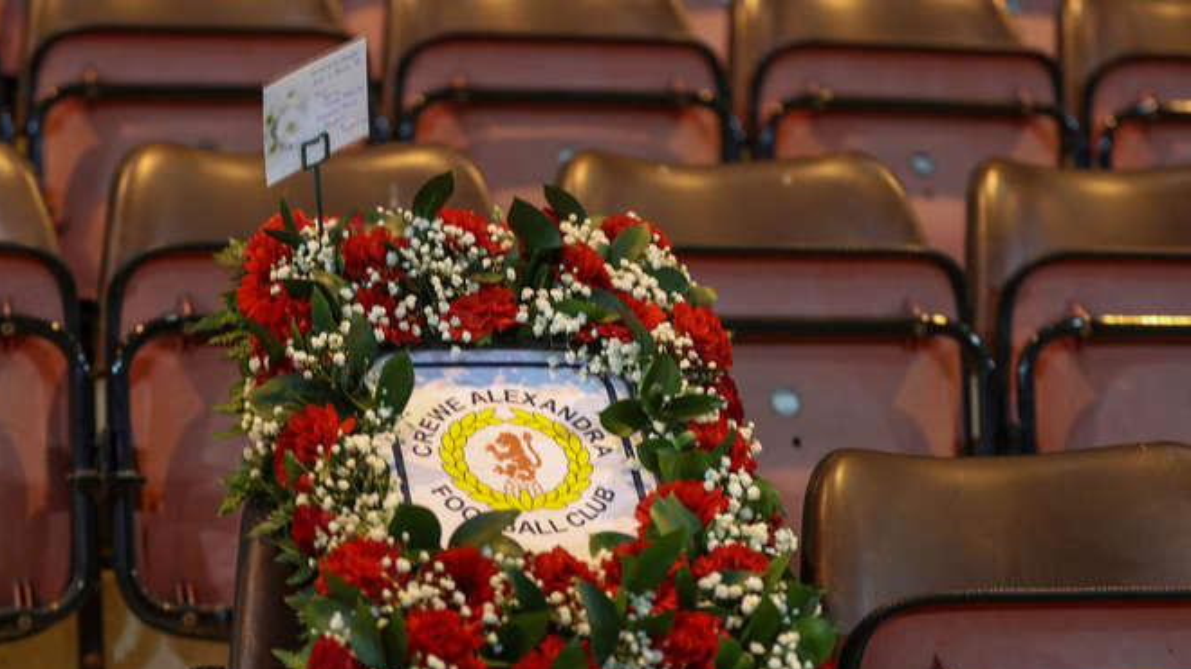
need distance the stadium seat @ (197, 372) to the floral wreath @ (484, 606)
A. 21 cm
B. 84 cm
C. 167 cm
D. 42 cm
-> B
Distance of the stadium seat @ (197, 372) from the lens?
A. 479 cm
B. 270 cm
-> B
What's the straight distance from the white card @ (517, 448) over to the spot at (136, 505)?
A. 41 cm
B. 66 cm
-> B
